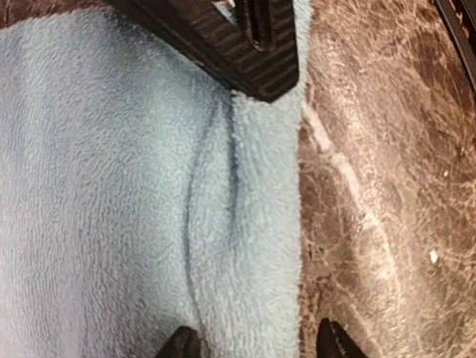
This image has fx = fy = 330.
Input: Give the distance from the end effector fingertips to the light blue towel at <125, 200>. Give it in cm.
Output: 6.6 centimetres.
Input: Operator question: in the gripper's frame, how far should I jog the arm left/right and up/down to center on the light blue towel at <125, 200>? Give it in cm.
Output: Left: 4.8 centimetres, then up: 2.8 centimetres.
